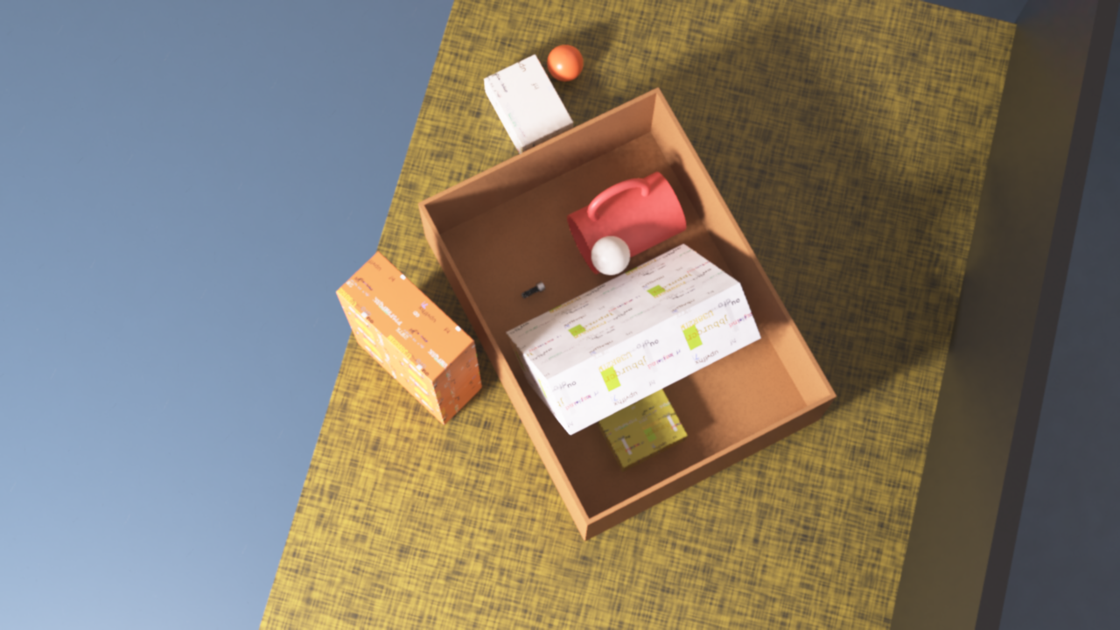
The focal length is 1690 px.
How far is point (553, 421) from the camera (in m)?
1.911
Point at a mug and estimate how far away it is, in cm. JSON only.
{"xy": [629, 216], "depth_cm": 189.8}
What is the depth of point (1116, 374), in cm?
274.0
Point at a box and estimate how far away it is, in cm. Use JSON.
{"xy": [642, 430], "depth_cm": 188.0}
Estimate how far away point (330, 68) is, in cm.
287.7
